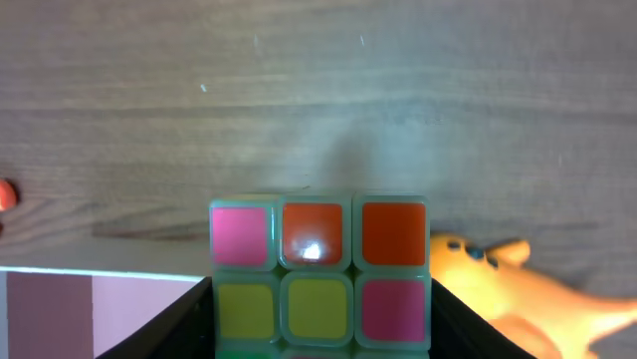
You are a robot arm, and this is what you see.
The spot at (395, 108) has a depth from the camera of 27.7cm.
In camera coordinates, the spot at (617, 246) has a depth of 25.9cm.
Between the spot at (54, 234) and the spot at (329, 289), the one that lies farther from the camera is the spot at (54, 234).
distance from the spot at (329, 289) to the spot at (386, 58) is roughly 24.3cm
